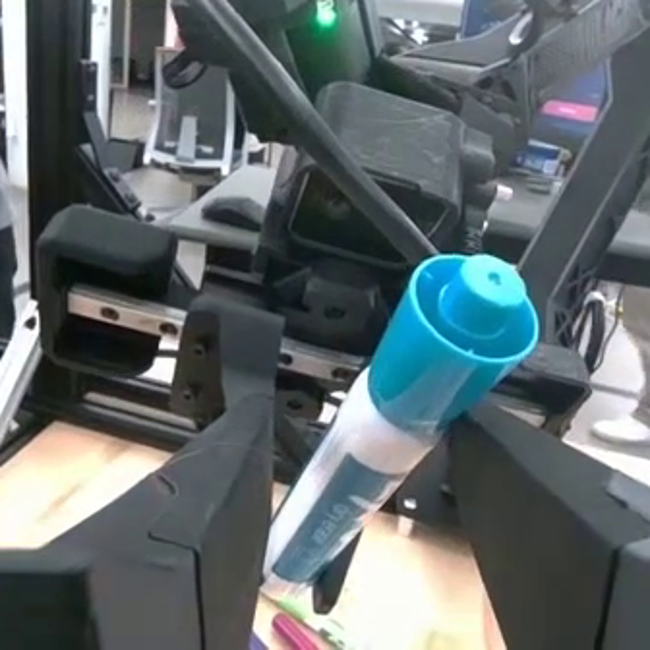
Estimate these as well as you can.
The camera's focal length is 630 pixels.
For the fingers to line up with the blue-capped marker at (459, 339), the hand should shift 10 mm to the right.
